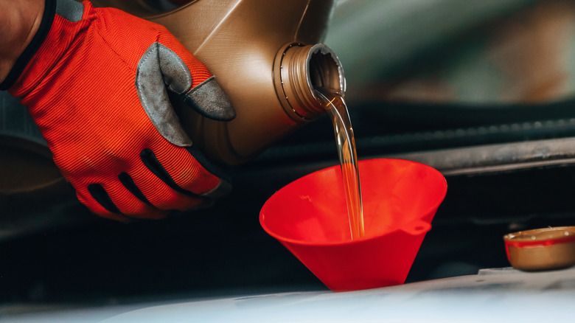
closer to camera: the glove finger at (193,81) or the funnel rim?
Answer: funnel rim
Out of the bottle spout and pixel (249,225), which one is the farther away?
Answer: pixel (249,225)
does pixel (514,66) sit closer to the lens than pixel (73,9) does
Answer: Nope.
